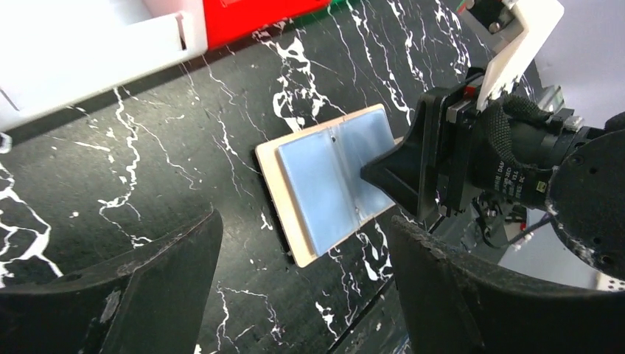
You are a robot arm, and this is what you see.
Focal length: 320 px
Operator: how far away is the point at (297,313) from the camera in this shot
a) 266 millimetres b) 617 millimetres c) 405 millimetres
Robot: a) 266 millimetres
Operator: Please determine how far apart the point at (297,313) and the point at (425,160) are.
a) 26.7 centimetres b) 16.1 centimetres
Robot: b) 16.1 centimetres
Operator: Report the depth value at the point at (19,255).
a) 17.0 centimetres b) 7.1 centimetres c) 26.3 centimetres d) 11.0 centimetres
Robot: a) 17.0 centimetres
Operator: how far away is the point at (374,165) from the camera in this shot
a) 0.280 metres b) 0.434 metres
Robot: a) 0.280 metres
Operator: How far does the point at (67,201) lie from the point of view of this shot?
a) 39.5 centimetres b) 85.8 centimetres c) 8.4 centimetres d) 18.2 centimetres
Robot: d) 18.2 centimetres
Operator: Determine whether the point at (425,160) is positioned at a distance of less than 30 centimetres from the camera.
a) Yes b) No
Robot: a) Yes
